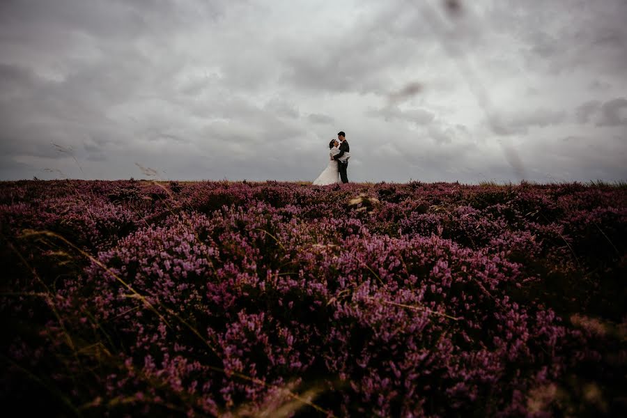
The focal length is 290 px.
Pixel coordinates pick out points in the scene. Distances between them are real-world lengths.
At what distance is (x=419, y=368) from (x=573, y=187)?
8.05 meters

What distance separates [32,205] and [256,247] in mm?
4456

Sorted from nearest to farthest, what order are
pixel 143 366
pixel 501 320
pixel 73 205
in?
pixel 143 366
pixel 501 320
pixel 73 205

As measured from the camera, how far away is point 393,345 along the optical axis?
220 cm

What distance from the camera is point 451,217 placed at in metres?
5.23

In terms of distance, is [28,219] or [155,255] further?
[28,219]

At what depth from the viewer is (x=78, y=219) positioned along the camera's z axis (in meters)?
4.34

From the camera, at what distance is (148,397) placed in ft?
5.89

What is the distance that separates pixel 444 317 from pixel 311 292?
4.15 ft

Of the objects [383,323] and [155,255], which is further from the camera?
[155,255]

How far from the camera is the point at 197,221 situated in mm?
4254

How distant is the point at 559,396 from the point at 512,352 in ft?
1.23

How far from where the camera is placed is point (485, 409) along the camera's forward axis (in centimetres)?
192

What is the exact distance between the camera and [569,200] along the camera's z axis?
221 inches

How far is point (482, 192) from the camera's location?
7.15 meters

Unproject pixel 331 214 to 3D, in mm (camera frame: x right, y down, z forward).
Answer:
(328, 109, 5305)

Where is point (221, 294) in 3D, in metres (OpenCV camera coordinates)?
(-0.88, 0.82, 2.75)

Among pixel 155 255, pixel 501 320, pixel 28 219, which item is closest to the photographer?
pixel 501 320

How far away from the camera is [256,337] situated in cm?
233

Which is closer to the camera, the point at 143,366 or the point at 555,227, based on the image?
the point at 143,366

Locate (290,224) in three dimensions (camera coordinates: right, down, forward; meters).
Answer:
(-0.33, 0.23, 4.25)

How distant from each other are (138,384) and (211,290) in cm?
94

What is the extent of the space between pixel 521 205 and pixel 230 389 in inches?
247
